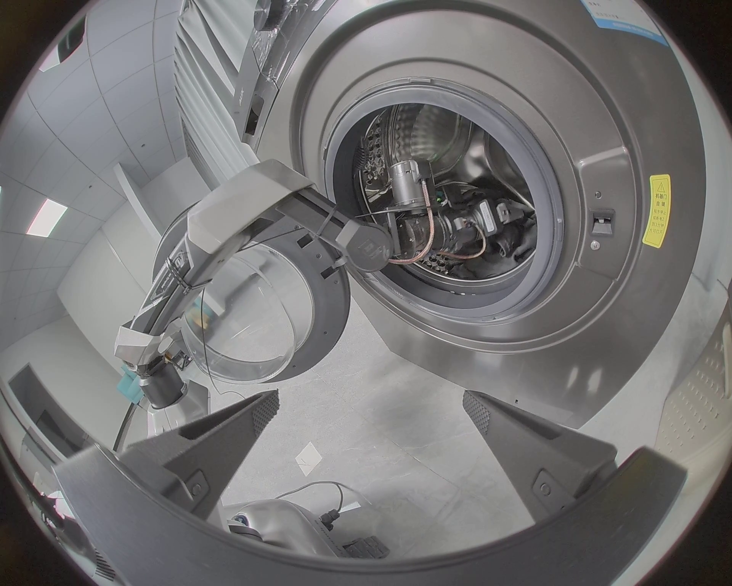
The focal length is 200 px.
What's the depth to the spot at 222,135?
1.00 metres

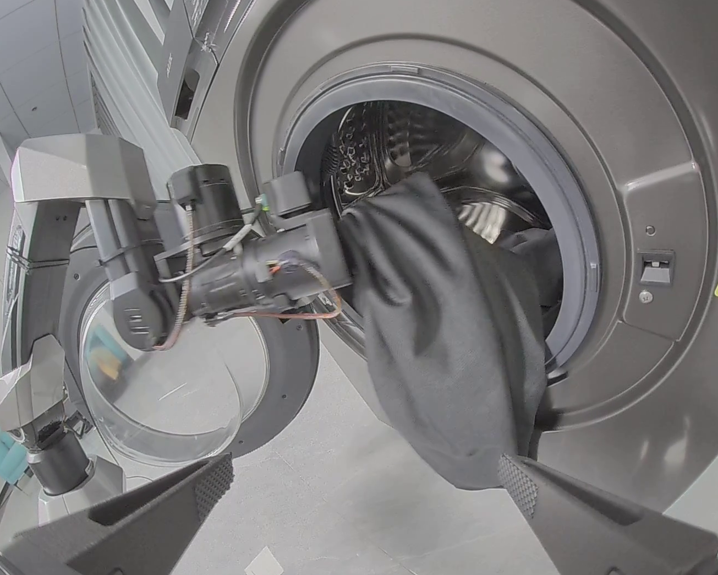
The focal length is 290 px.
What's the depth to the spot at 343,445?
0.68 metres

